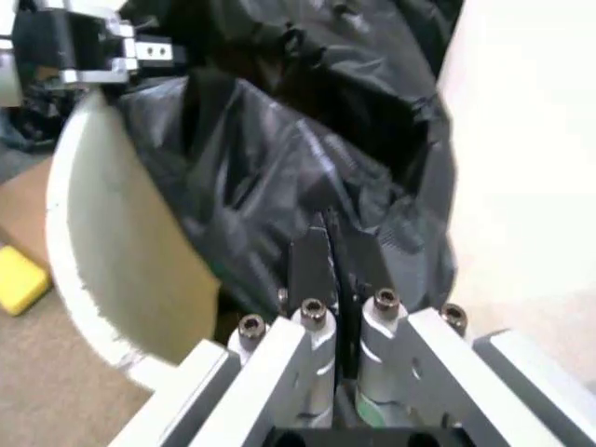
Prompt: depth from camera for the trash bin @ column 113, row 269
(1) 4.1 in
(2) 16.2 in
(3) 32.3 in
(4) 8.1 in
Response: 4

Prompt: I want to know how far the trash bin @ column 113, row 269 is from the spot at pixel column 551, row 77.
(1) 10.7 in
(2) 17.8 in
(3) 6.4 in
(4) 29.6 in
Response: 2

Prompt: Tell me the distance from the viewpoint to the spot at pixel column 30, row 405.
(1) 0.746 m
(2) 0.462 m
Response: 2

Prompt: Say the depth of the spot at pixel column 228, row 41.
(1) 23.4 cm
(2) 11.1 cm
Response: 1

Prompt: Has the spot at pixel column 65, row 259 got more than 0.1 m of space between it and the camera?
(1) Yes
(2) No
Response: 1

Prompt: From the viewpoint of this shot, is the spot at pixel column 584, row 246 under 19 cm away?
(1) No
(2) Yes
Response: 1

